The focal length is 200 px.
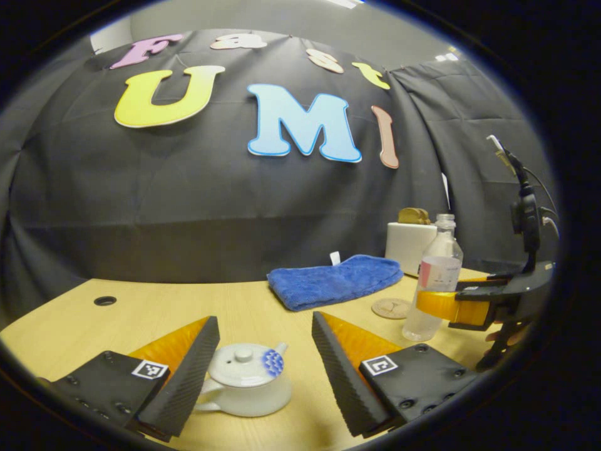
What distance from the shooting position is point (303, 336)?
0.890 ft

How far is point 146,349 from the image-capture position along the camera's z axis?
0.204ft

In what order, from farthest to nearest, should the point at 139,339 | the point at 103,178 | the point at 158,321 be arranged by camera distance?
the point at 103,178 → the point at 158,321 → the point at 139,339

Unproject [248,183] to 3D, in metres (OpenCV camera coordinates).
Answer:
(-0.136, -0.127, 0.507)

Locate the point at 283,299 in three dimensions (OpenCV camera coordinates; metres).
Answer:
(-0.030, 0.170, 0.378)

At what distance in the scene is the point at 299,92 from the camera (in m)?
0.571

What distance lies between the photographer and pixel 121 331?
0.175m

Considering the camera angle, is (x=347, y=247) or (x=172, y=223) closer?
(x=172, y=223)

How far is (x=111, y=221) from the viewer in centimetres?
34.8

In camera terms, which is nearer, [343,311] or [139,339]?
[139,339]

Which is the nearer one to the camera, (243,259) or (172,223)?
(172,223)

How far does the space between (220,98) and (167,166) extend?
0.984 ft

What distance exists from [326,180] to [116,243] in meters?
0.646

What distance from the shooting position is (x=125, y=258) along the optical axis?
37.3 cm

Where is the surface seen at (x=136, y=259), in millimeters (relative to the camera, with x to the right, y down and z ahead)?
(-426, 102, 388)

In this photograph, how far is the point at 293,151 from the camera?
21.97 inches

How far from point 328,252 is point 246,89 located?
663 millimetres

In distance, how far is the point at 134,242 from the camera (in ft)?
1.257

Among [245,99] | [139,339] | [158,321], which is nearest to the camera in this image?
[139,339]

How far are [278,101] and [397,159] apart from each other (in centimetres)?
54.3

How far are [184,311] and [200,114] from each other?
585 millimetres

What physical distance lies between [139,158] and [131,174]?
54 mm

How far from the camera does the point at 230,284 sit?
49.3 centimetres
